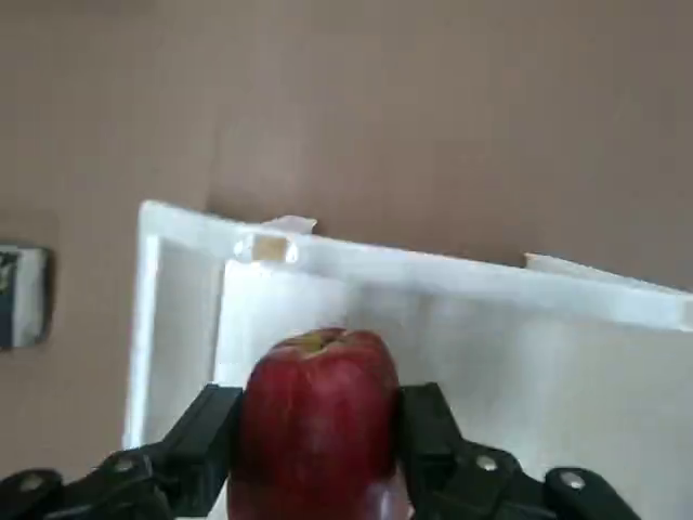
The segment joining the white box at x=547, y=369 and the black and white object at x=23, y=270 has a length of 12 in.
